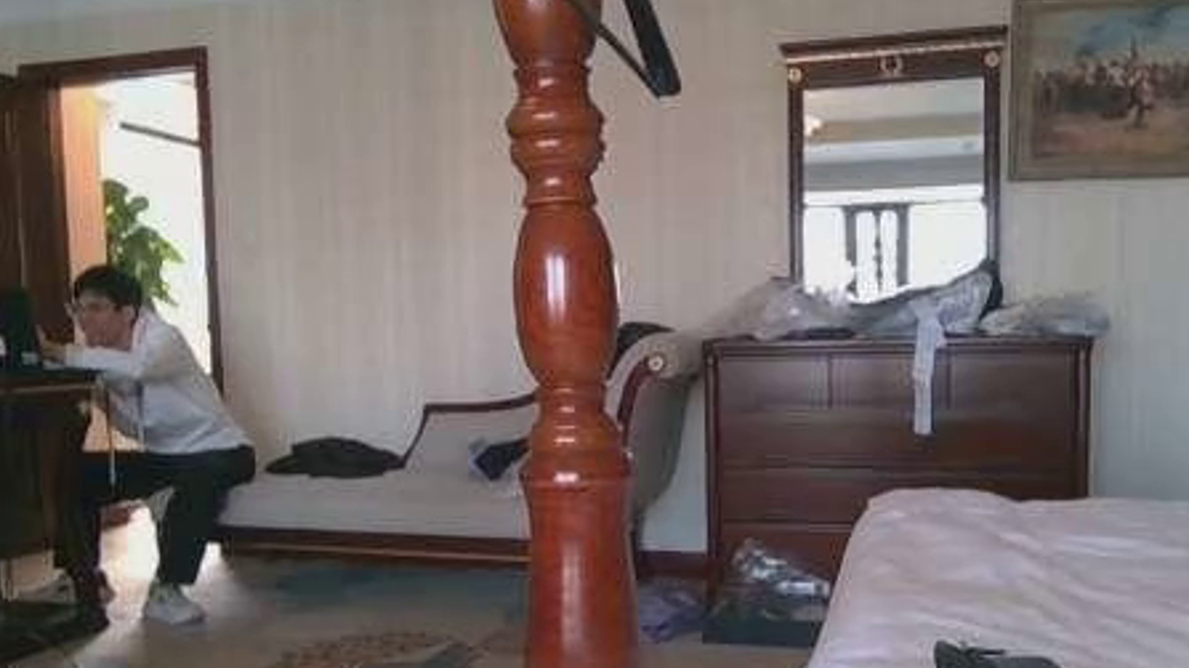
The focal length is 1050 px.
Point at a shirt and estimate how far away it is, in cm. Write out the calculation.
Location: (163, 397)
Endpoints: (116, 422), (200, 367)
Size in the image = sqrt((200 - 116)**2 + (422 - 367)**2) = 100 px
Actual size ~ 32.6 cm
Depth = focal length * actual size / size in the image = 1050 * 32.6 / 100 = 342.3 cm
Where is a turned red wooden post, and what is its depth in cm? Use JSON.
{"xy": [581, 634], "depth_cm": 79.4}
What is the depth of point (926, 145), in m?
3.57
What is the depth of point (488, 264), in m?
4.05
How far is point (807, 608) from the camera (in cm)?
323.3
